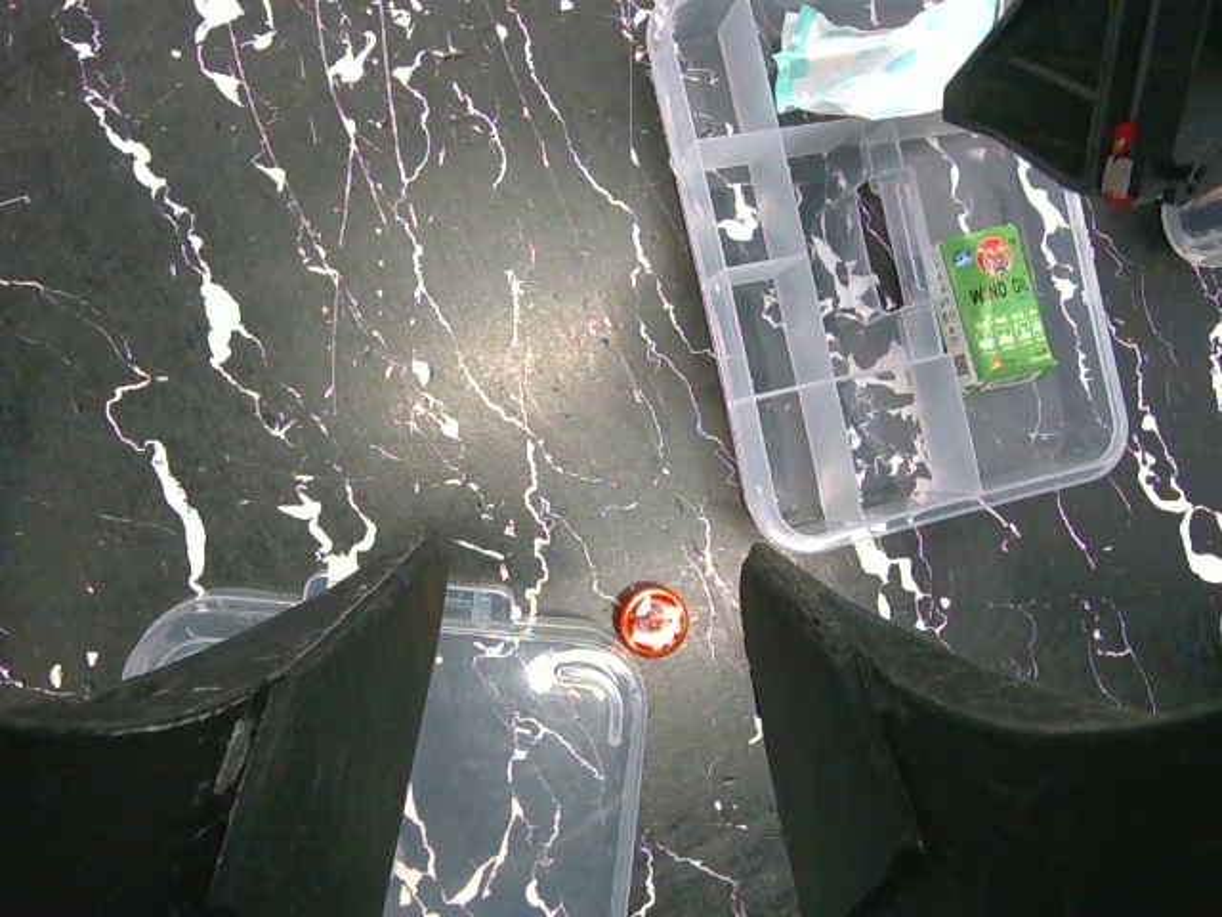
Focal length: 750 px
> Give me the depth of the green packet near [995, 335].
276 mm.
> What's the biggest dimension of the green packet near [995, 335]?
58 mm.
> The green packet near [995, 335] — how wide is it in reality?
35 mm.
